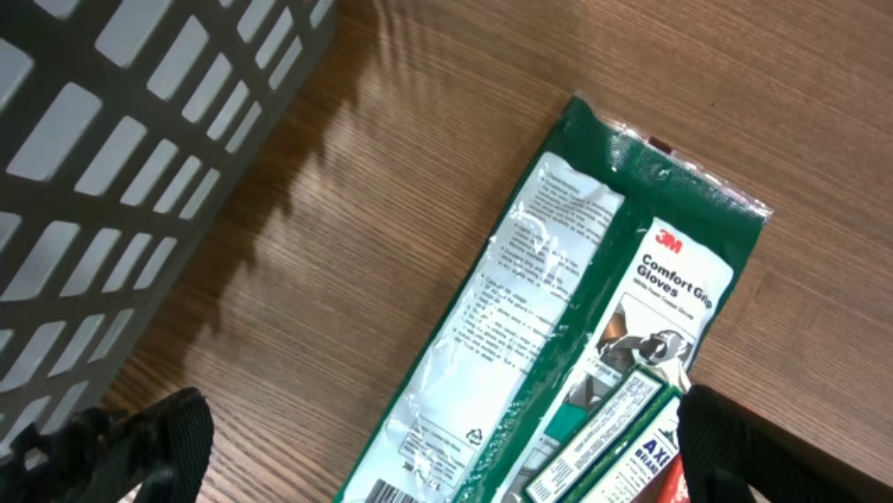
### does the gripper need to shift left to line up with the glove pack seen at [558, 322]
No

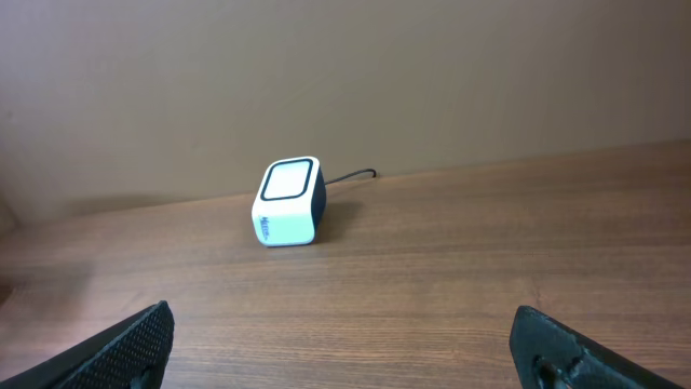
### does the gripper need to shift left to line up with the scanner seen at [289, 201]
Yes

